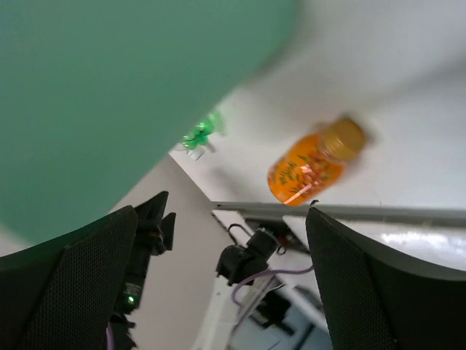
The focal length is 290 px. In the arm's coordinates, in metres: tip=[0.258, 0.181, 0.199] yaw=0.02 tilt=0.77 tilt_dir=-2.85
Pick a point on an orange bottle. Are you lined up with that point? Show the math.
Orange bottle: at (309, 167)
Going straight down, the gripper lands at: (390, 47)
Gap right in the picture: about -0.002 m
Gap up in the picture: about -0.117 m
Picture right, in the arm's axes = (cos(yaw), sin(yaw)) = (cos(0.02), sin(0.02)) = (1.000, 0.020)
Picture up, in the arm's axes = (-sin(yaw), cos(yaw)) = (-0.020, 1.000)
Move = gap right * picture right + gap up * picture up = -0.002 * (1.000, 0.020) + (-0.117) * (-0.020, 1.000) = (0.000, -0.117) m
New position = tip + move = (0.258, 0.181) + (0.000, -0.117) = (0.258, 0.064) m
Length of the move = sqrt(0.000^2 + (-0.117)^2) = 0.117 m
Lined up (within 0.02 m)? 0.117 >= 0.02, so no
